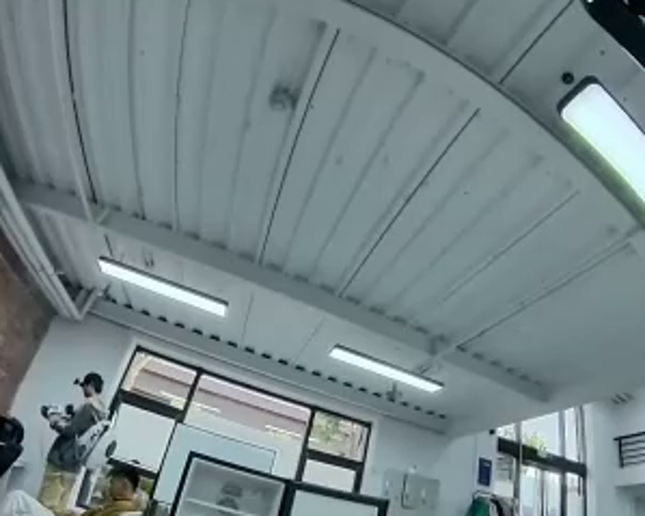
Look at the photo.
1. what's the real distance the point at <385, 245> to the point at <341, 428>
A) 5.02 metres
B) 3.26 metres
B
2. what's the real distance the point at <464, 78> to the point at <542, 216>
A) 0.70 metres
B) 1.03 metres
B
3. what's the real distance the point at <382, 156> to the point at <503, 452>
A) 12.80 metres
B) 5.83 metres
B
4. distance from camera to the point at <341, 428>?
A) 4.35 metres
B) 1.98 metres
A
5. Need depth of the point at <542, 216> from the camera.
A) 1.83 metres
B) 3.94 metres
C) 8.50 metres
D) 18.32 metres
A
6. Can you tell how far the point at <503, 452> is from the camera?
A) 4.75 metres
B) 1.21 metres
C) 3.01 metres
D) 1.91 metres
A
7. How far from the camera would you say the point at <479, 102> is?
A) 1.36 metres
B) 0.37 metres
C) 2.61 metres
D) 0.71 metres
A
